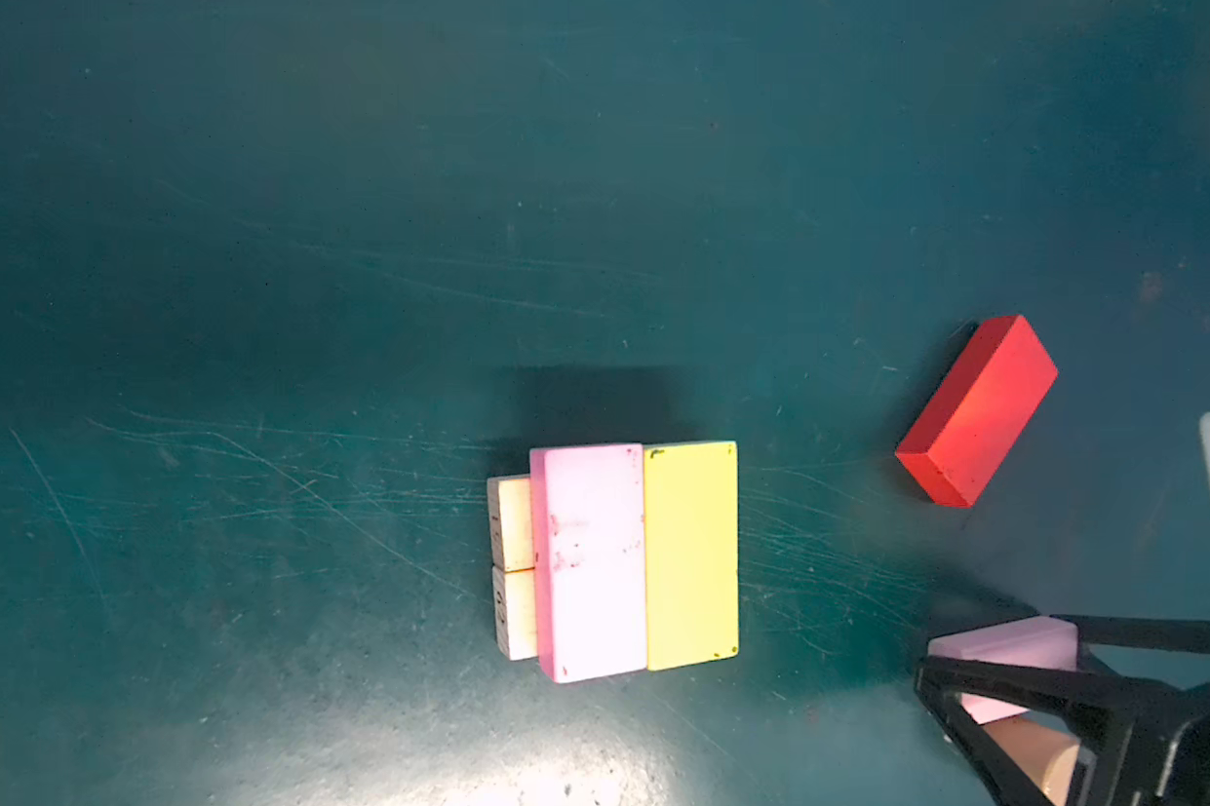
est. distance the pink block at (x=586, y=480) to the red block at (x=957, y=443): 0.148 m.
shallower of the pink block at (x=586, y=480) and the red block at (x=957, y=443): The pink block.
the pink block at (x=586, y=480) span: 0.060 m.
estimated width of the pink block at (x=586, y=480): 0.031 m.
